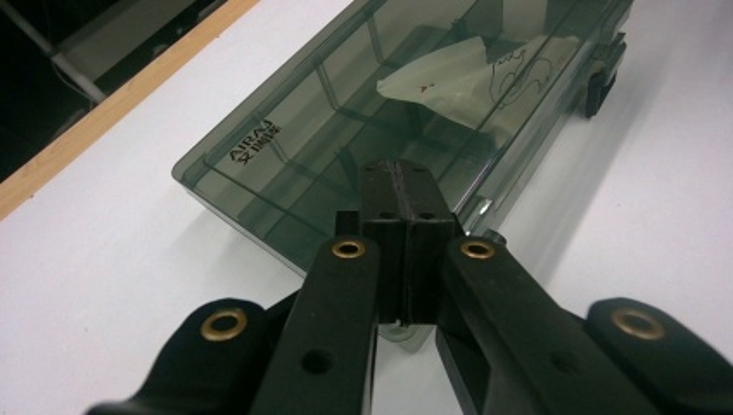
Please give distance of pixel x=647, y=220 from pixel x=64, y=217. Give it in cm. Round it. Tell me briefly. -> A straight line from pixel x=647, y=220 to pixel x=64, y=217 would be 34 cm long.
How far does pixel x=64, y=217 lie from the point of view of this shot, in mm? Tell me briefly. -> The camera sees pixel x=64, y=217 at a depth of 256 mm.
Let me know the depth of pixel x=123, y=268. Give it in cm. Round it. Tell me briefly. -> The distance between the lens and pixel x=123, y=268 is 21 cm.
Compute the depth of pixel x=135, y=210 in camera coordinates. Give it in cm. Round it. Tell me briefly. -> The camera is separated from pixel x=135, y=210 by 24 cm.
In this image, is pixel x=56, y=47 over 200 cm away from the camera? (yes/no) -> No
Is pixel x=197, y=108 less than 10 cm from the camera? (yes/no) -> No
